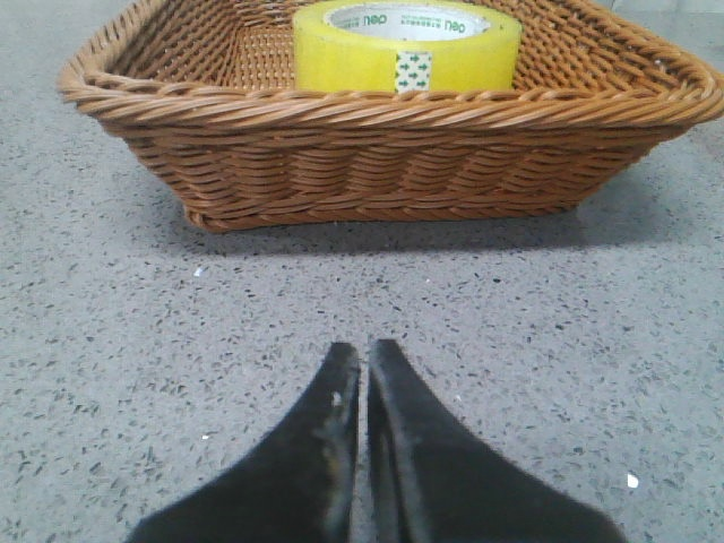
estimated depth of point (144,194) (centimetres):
26.0
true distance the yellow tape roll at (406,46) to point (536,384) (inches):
5.7
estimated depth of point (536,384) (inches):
6.9
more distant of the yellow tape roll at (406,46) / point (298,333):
yellow tape roll at (406,46)
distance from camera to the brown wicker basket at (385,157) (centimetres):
20.2
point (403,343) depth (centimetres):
18.7
